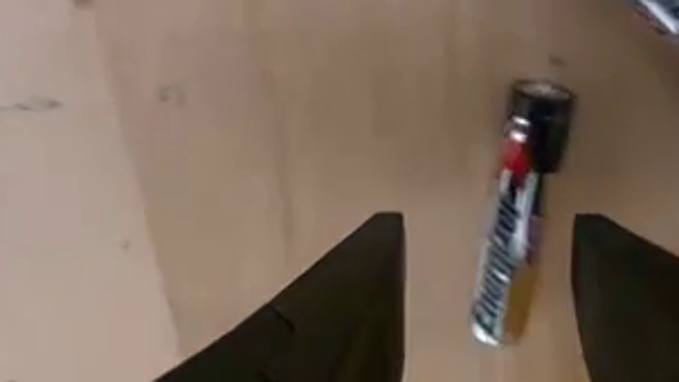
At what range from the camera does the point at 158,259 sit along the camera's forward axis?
139 mm

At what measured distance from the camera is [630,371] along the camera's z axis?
84 millimetres

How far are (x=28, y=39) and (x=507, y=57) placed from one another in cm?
8.0

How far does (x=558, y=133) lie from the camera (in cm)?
11.1

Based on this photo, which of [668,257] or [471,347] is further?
[471,347]

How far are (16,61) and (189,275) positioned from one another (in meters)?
0.047

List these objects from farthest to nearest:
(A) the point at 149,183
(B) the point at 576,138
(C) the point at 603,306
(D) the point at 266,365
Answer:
(A) the point at 149,183, (B) the point at 576,138, (C) the point at 603,306, (D) the point at 266,365

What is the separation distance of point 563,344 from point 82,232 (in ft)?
0.292

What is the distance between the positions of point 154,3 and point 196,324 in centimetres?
6.0

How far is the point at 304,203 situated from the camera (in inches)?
5.04

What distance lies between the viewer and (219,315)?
14.1 cm

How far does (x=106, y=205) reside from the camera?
0.449ft

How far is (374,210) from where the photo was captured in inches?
4.96

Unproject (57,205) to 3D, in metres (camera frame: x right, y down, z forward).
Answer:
(-0.050, 0.002, 0.139)

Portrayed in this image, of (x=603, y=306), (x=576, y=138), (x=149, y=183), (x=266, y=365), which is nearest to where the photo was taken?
(x=266, y=365)

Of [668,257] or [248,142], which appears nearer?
[668,257]

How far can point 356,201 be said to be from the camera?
0.413 ft

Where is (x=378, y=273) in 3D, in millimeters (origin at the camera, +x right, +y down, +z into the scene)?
(5, 9, 82)

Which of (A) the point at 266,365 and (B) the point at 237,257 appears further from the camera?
(B) the point at 237,257

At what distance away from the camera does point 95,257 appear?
0.142 meters

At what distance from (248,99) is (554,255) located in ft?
0.189

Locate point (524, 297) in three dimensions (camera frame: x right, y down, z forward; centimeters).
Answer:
(3.2, 1.8, 12.6)

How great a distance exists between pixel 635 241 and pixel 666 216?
3.1cm
